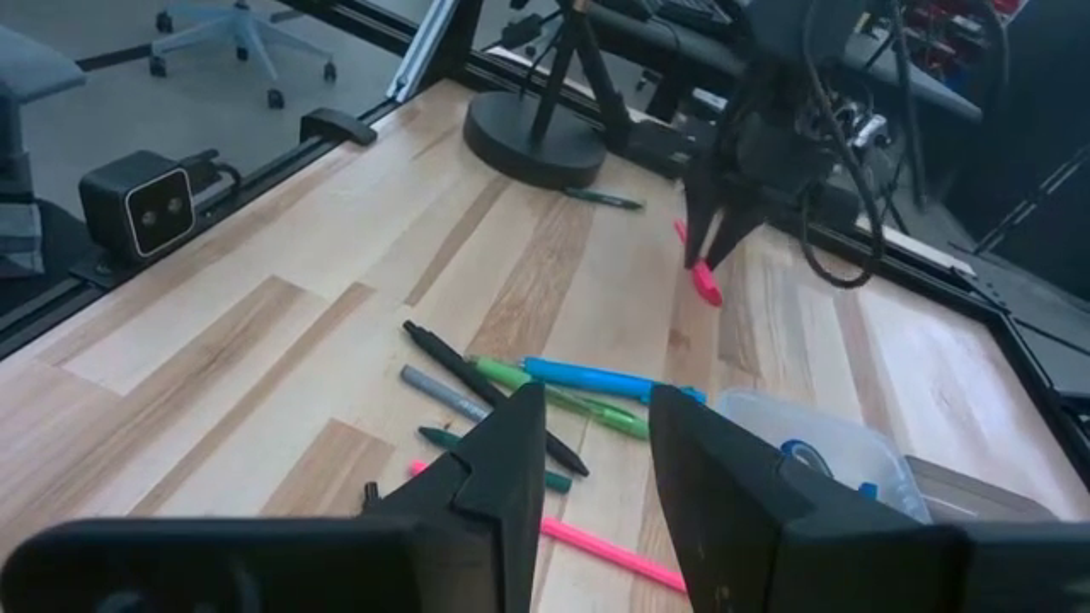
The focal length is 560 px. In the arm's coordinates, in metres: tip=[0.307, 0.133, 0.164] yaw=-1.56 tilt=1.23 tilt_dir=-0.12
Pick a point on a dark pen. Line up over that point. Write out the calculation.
Dark pen: at (433, 346)
Going straight down, the gripper lands: below the picture
Gap right in the picture: about -0.020 m
Gap up in the picture: about 0.173 m
Picture right, in the arm's axes = (cos(yaw), sin(yaw)) = (cos(-1.56), sin(-1.56)) = (0.011, -1.000)
Picture up, in the arm's axes = (-sin(yaw), cos(yaw)) = (1.000, 0.011)
Move = gap right * picture right + gap up * picture up = -0.020 * (0.011, -1.000) + 0.173 * (1.000, 0.011) = (0.173, 0.022) m
New position = tip + move = (0.307, 0.133) + (0.173, 0.022) = (0.480, 0.155) m
Distance to move = sqrt(0.173^2 + 0.022^2) = 0.174 m
Lined up to begin with (within 0.02 m)? 0.174 >= 0.02, so no
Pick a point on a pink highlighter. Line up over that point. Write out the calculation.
Pink highlighter: at (705, 283)
Going straight down, the gripper lands: below the picture
Gap right in the picture: about 0.206 m
Gap up in the picture: about 0.327 m
Picture right, in the arm's axes = (cos(yaw), sin(yaw)) = (cos(-1.56), sin(-1.56)) = (0.011, -1.000)
Picture up, in the arm's axes = (-sin(yaw), cos(yaw)) = (1.000, 0.011)
Move = gap right * picture right + gap up * picture up = 0.206 * (0.011, -1.000) + 0.327 * (1.000, 0.011) = (0.329, -0.202) m
New position = tip + move = (0.307, 0.133) + (0.329, -0.202) = (0.636, -0.069) m
Distance to move = sqrt(0.329^2 + (-0.202)^2) = 0.386 m
Lined up to begin with (within 0.02 m)? 0.386 >= 0.02, so no
